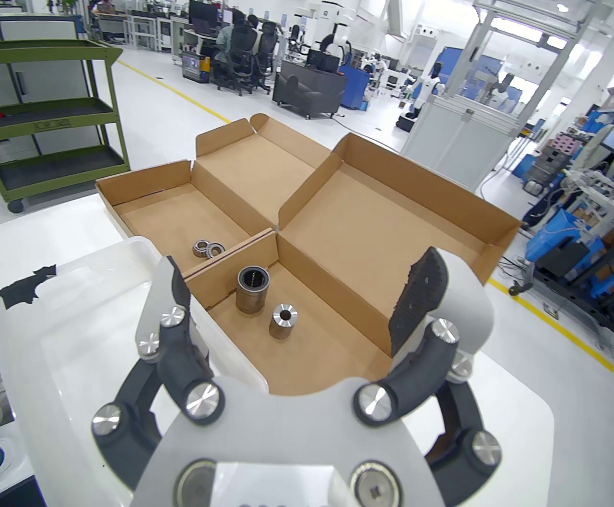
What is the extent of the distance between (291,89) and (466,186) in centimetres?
248.4

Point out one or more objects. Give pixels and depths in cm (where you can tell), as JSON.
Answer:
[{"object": "green cart", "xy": [56, 102], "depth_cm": 111.3}, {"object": "lettered strip", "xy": [51, 125]}]

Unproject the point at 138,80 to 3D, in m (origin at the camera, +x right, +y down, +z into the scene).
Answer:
(-2.135, -2.149, 2.839)

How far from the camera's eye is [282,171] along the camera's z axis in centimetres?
56.9

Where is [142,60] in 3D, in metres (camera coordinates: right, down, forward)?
(-2.679, -3.095, 3.612)

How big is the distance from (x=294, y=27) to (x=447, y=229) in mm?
4063

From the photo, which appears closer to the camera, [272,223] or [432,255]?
[432,255]

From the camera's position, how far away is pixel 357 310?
1.283 ft

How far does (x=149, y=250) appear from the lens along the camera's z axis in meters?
0.329

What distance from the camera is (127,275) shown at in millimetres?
363

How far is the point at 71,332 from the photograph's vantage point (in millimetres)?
310

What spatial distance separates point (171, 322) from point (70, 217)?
1.873ft

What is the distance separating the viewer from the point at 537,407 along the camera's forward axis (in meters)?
0.368

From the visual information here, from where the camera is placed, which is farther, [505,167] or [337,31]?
[505,167]

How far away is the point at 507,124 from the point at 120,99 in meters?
3.788

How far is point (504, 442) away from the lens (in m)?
0.320

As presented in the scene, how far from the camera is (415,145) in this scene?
2494mm
